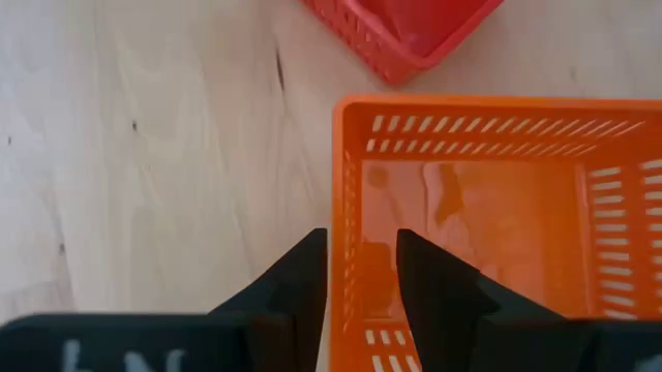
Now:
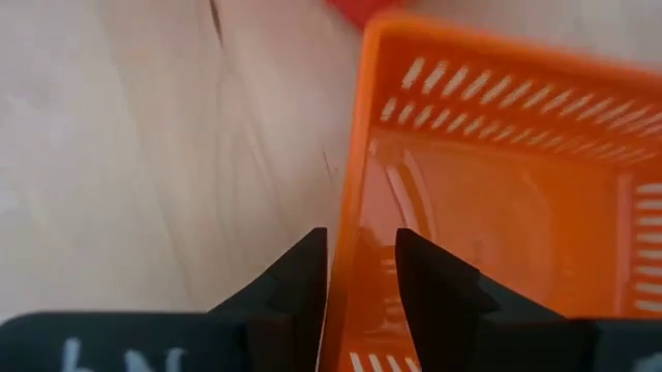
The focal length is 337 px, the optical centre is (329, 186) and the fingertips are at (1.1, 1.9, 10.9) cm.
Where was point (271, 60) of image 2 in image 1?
[319, 106]
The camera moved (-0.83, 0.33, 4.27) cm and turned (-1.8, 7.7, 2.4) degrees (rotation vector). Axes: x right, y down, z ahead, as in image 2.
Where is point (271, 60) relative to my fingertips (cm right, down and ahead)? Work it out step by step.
In image 1: (319, 106)
Lens distortion: small
Corrected for the turn = (319, 106) rotated by (1.8, -7.7, -2.4) degrees = (269, 95)
Disparity in y = 95 - 60 = 35 px
Pixels from centre = 95 - 186 = -91 px
Depth = (focal length · move down - pixels from centre · move ahead) / disparity = (337 · 0.33 - (-91) · 4.27) / 35 = (111.21 - (-388.57)) / 35 = 499.78 / 35 = 14.3 cm
Right of the camera = (x - centre x) · depth / focal length = (271 - 329) · 14.3 / 337 = -2.5 cm
Down from the camera = (y - centre y) · depth / focal length = (60 - 186) · 14.3 / 337 = -5.3 cm
From the fingertips = (right, down, depth) - fingertips = (-2.5, -5.3, 14.3) - (1.1, 1.9, 10.9) = (-3.6, -7.2, 3.4) cm
Is that point where the fingertips would close? no
